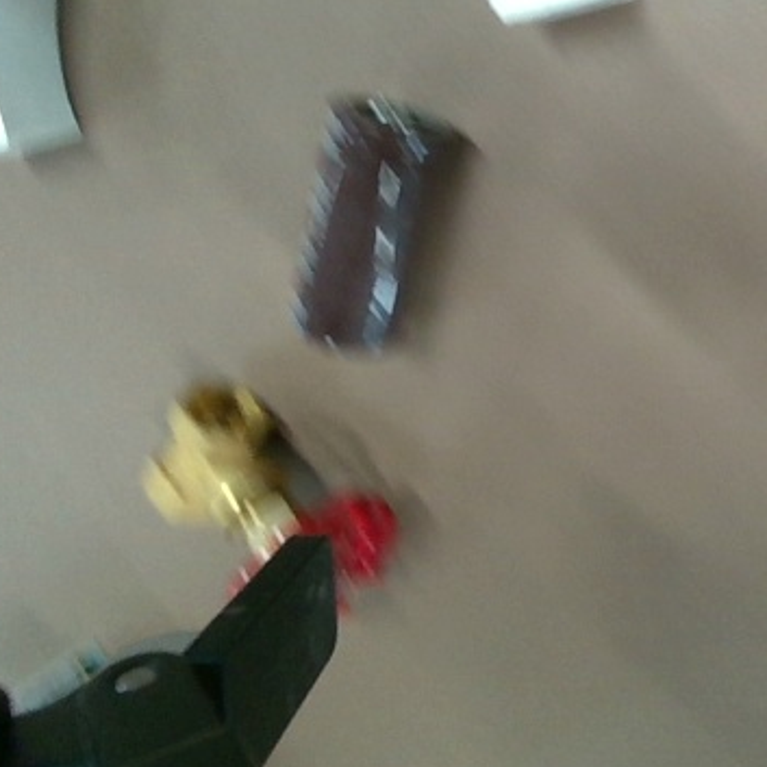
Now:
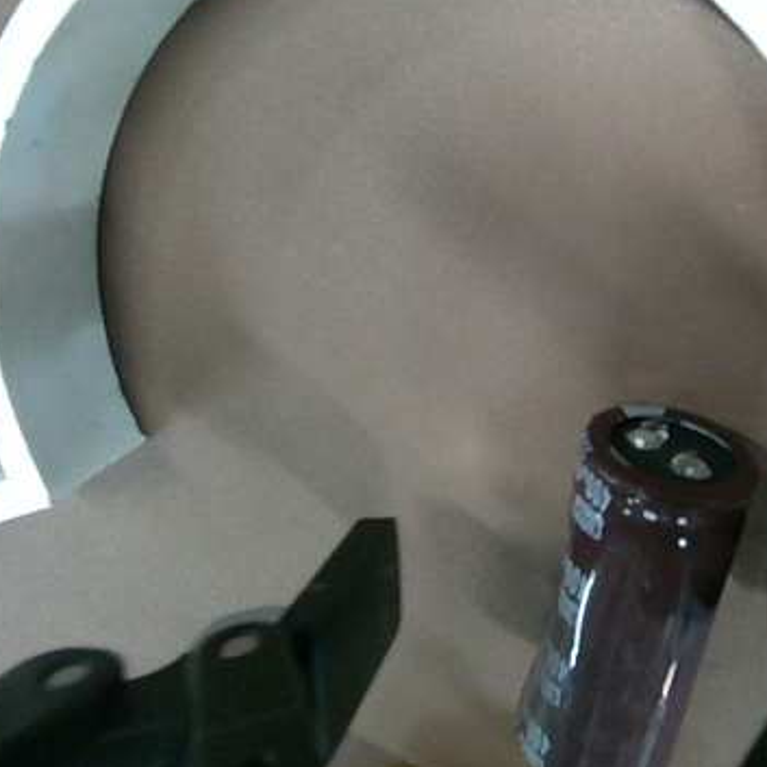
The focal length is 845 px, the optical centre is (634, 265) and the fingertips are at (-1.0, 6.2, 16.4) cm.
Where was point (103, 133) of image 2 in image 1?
out of view
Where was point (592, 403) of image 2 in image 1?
[354, 95]
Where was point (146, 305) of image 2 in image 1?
[88, 28]
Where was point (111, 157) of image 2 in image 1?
out of view
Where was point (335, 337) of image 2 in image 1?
[205, 58]
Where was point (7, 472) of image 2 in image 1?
out of view
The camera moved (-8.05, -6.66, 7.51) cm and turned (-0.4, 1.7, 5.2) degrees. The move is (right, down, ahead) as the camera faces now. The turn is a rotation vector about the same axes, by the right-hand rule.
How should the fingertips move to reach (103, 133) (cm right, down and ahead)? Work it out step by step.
In image 1: out of view, so can't triangulate
Estimated depth ≈ 15.0 cm
Right of the camera ≈ -9.6 cm
Down from the camera ≈ -2.4 cm
From the fingertips = (right, down, depth) − fingertips = (-9.6, -2.4, 15.0) − (-1.0, 6.2, 16.4) = (-8.6, -8.6, -1.4) cm
Between the fingers? no
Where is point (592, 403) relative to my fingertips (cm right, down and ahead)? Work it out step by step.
In image 1: (354, 95)
Lens distortion: small
Corrected for the turn = (354, 95) rotated by (0.4, -1.7, -5.2) degrees = (311, 115)
Disparity in y = 115 − 403 = -288 px
Pixels from centre = 115 − 265 = -150 px
Depth = (focal length × move down − pixels from centre × move ahead) ÷ disparity = (845 × (-6.66) − (-150) × 7.51) ÷ (-288) = (-5627.7 − (-1126.5)) ÷ (-288) = -4501.2 ÷ (-288) = 15.6 cm
Right of the camera = (x − centre x) × depth ÷ focal length = (592 − 634) × 15.6 ÷ 845 = -0.8 cm
Down from the camera = (y − centre y) × depth ÷ focal length = (403 − 265) × 15.6 ÷ 845 = 2.5 cm
From the fingertips = (right, down, depth) − fingertips = (-0.8, 2.5, 15.6) − (-1.0, 6.2, 16.4) = (0.2, -3.7, -0.8) cm
Between the fingers? no
